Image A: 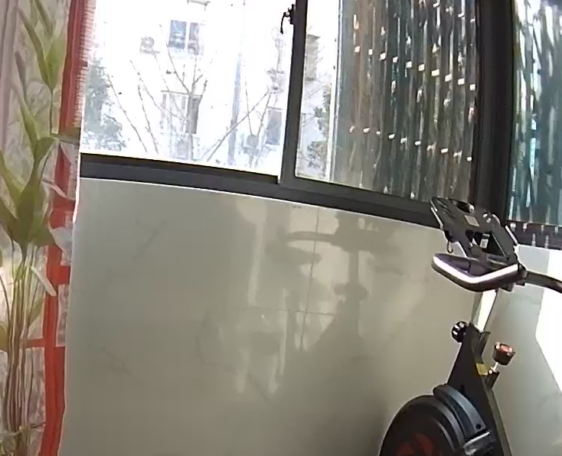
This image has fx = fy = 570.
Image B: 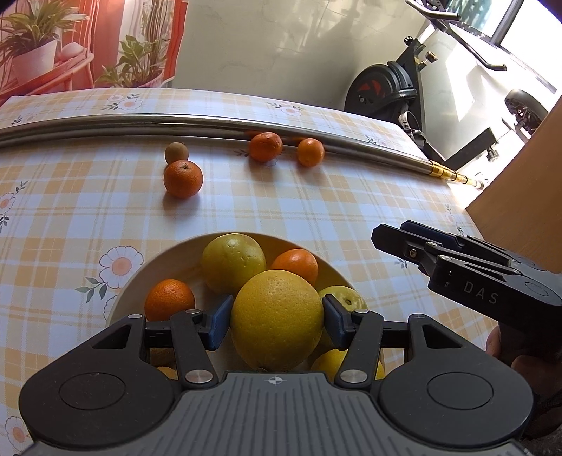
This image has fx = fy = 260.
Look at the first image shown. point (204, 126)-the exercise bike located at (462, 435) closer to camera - The exercise bike located at (462, 435).
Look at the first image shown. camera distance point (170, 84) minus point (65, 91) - 1.4 ft.
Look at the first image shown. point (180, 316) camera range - 4.9 ft.
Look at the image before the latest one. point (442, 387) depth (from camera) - 4.7 ft.
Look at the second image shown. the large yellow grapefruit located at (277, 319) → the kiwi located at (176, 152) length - 0.7 ft.
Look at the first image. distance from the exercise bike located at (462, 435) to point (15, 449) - 3.4 ft.
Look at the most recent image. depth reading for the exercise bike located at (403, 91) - 3.0 ft.
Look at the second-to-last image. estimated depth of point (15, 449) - 3.4 ft.
